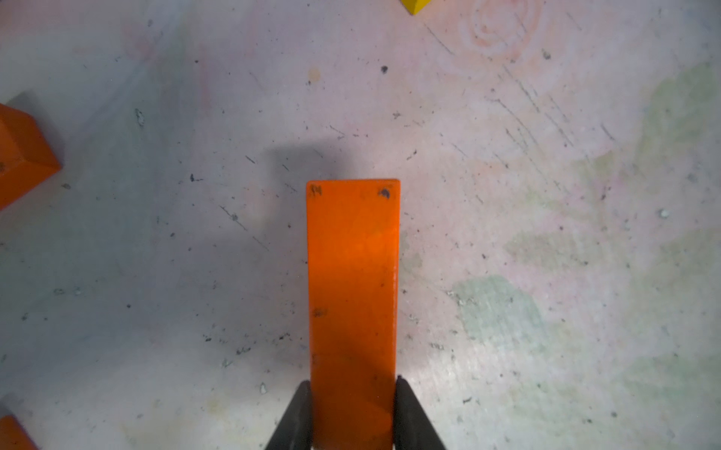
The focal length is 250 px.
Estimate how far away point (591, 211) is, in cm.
11.6
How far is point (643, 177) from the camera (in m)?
0.115
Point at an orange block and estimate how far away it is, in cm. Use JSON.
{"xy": [354, 208], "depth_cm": 7.5}
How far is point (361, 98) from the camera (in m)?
0.114
